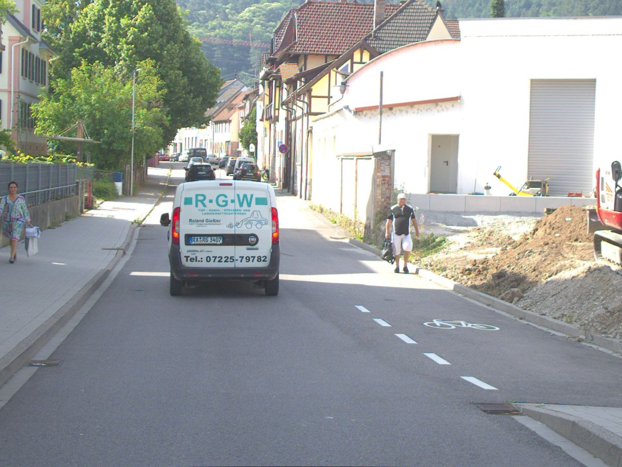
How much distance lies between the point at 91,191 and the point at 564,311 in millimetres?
30485

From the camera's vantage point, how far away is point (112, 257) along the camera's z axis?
97.3ft

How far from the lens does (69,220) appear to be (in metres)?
39.8

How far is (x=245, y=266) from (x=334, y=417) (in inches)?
431

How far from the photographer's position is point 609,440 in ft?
27.1

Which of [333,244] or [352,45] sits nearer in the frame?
[333,244]

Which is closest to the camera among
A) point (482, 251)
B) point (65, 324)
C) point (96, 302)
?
point (65, 324)

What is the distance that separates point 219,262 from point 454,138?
28414 mm

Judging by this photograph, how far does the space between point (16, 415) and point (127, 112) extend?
196 ft

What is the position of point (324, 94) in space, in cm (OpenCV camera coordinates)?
(71, -727, 7032)

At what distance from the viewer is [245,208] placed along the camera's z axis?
20.5m

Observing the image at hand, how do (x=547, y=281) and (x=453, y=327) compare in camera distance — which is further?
(x=547, y=281)

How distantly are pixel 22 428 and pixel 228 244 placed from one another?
36.8 ft

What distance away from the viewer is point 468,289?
24.2m

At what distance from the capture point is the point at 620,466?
7933 mm

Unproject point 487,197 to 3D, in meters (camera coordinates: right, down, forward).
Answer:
(4.93, -1.00, 37.30)

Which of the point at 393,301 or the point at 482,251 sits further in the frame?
the point at 482,251

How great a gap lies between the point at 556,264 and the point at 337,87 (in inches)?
1905

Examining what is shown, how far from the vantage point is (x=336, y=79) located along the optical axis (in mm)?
70284

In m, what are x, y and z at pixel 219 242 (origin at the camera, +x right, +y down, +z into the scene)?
(-1.41, 0.14, 20.51)

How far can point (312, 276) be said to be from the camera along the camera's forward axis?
25.9m

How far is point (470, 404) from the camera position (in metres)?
10.3

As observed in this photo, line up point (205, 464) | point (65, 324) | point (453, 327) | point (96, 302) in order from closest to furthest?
1. point (205, 464)
2. point (65, 324)
3. point (453, 327)
4. point (96, 302)
